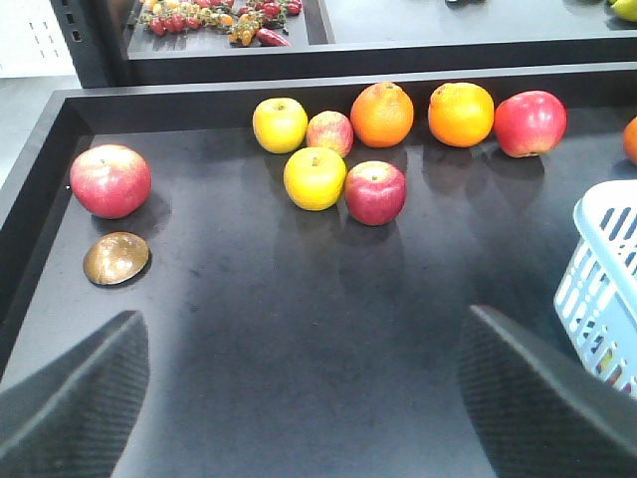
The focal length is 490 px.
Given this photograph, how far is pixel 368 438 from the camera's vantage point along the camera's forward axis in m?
0.442

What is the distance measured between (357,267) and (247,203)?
177mm

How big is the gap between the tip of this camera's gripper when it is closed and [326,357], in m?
0.394

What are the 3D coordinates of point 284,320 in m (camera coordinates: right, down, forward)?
(-0.024, 0.111, 0.528)

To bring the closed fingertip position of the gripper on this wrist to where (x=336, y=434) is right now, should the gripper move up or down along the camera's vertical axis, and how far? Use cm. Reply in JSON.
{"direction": "down", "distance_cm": 16.5}

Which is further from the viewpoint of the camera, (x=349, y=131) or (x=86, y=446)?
(x=349, y=131)

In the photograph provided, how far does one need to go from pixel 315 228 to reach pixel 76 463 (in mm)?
543

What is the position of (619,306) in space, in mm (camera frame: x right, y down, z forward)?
(254, 73, 405)

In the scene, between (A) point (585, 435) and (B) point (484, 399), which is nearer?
(A) point (585, 435)

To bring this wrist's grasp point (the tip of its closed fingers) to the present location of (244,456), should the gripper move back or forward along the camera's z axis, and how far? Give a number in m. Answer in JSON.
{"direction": "forward", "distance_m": 0.310}

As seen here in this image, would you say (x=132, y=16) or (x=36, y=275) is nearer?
(x=36, y=275)

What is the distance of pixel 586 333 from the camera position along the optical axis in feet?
1.534

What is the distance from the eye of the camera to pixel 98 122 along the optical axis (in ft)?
2.467

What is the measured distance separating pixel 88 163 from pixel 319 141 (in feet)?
0.971

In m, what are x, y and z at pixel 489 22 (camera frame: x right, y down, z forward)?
(0.378, -0.401, 1.030)

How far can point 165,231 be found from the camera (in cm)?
62.1

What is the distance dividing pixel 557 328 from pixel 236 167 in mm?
452

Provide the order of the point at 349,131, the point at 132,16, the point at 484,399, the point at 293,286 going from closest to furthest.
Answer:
the point at 484,399 < the point at 293,286 < the point at 349,131 < the point at 132,16

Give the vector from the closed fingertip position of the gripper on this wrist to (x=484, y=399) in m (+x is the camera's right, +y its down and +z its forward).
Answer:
(0.038, 0.010, -0.013)

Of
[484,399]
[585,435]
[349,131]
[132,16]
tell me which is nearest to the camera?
[585,435]

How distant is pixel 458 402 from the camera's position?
1.529 feet

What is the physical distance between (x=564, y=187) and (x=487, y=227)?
0.479 ft

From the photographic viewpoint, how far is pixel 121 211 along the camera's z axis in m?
0.608

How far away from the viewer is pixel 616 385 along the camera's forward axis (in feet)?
1.386

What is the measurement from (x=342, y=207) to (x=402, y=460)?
318 mm

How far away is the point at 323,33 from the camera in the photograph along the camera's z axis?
1.002 m

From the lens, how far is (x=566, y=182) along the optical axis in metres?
0.689
